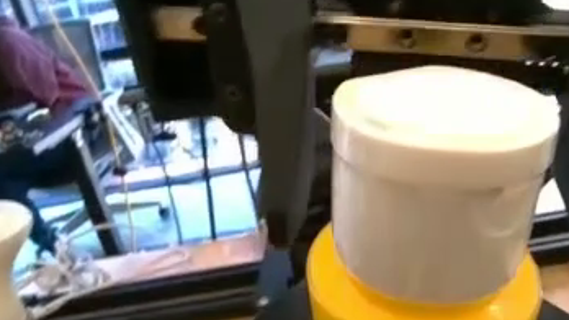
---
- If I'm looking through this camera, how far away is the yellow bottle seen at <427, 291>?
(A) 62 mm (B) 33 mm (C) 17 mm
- (A) 62 mm
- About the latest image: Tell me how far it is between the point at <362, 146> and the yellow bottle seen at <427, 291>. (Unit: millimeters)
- 20 mm
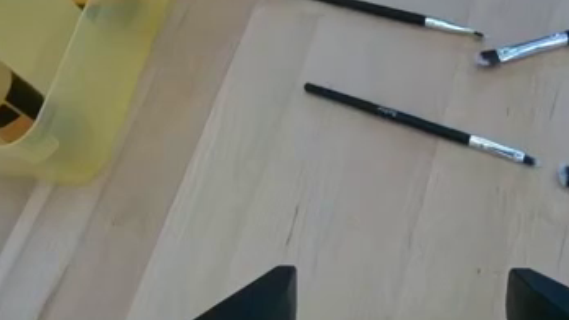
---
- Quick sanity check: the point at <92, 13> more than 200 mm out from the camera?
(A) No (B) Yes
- (B) Yes
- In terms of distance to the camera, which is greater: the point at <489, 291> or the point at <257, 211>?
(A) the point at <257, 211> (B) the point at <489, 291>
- (A) the point at <257, 211>
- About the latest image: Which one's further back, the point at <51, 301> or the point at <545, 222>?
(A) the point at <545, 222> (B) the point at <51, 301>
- (B) the point at <51, 301>
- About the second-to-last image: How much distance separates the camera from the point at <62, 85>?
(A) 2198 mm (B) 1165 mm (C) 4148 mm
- (A) 2198 mm
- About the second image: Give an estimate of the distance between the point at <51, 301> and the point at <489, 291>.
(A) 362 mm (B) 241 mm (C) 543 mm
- (B) 241 mm
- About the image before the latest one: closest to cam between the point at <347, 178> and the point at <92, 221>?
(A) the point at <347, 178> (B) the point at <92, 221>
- (A) the point at <347, 178>
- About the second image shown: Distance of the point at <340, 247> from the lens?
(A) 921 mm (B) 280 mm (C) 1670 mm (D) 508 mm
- (B) 280 mm
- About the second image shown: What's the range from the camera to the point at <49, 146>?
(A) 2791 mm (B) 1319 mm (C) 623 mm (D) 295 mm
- (D) 295 mm
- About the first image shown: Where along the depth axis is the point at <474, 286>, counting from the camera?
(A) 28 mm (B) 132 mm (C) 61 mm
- (C) 61 mm
